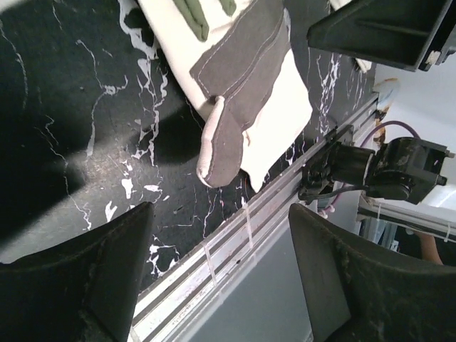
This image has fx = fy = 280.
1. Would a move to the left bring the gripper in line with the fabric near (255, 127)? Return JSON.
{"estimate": false}
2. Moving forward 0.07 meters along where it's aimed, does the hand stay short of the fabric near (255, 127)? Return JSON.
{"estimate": true}
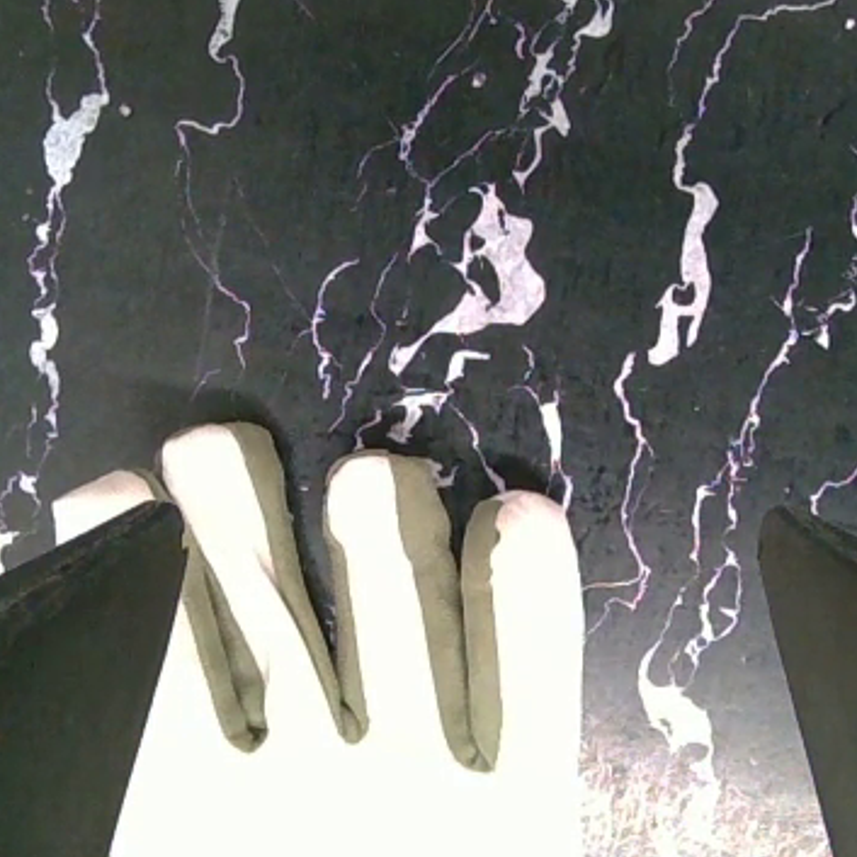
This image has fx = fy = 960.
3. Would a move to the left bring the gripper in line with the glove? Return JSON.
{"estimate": true}
